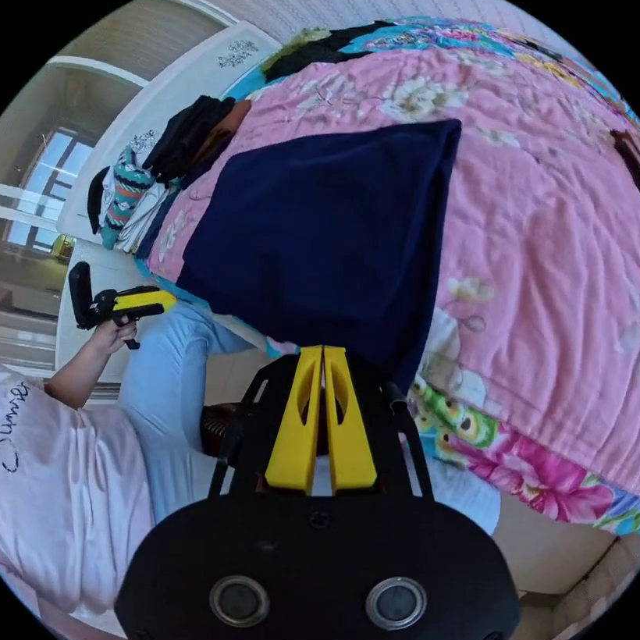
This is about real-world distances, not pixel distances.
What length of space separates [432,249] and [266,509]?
21.6cm

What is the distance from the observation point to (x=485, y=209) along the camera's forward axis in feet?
0.542

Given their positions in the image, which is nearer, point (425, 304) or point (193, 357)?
point (425, 304)

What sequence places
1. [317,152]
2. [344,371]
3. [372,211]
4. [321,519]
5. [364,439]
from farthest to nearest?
[317,152]
[372,211]
[344,371]
[364,439]
[321,519]

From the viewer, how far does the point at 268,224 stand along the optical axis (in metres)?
0.296

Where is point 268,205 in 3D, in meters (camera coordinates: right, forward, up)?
(-0.077, 0.304, 0.173)

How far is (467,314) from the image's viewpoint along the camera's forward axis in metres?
0.163

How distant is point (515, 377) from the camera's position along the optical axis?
0.134 meters

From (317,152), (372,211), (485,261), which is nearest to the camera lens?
(485,261)

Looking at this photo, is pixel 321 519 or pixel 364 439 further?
pixel 364 439

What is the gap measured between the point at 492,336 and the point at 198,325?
55.9 cm

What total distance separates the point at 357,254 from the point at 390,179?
0.095 metres

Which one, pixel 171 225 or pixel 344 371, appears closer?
pixel 344 371

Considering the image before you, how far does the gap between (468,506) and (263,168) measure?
1.805 feet

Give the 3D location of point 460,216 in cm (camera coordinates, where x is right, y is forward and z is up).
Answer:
(13.5, 17.8, 10.5)

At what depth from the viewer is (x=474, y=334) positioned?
0.515ft

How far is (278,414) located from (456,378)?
6.28 inches

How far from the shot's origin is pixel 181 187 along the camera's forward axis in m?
0.626

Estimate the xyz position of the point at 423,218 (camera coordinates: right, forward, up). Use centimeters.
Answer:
(9.9, 18.9, 10.1)

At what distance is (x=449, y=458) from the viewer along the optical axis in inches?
7.31

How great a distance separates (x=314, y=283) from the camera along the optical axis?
0.242 meters

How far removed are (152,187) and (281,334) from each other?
0.815 metres

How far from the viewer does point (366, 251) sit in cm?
21.4
